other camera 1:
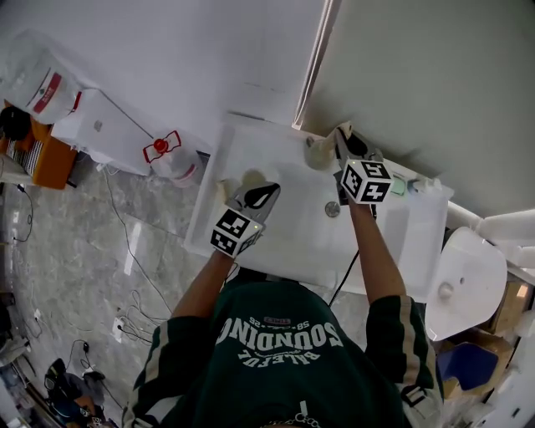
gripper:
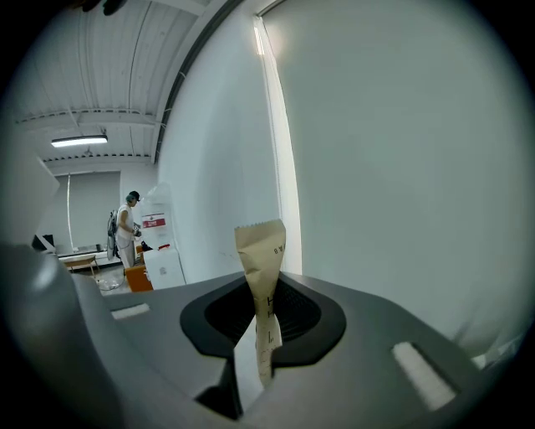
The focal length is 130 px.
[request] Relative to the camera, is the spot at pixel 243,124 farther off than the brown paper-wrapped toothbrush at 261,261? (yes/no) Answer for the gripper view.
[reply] Yes.
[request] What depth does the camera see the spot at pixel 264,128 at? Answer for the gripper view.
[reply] 31.5 cm.
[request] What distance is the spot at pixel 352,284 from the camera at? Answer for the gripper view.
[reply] 25.5 cm.
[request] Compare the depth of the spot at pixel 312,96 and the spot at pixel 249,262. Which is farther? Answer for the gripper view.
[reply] The spot at pixel 312,96.
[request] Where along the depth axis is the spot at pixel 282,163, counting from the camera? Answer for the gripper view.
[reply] 34.5 cm.
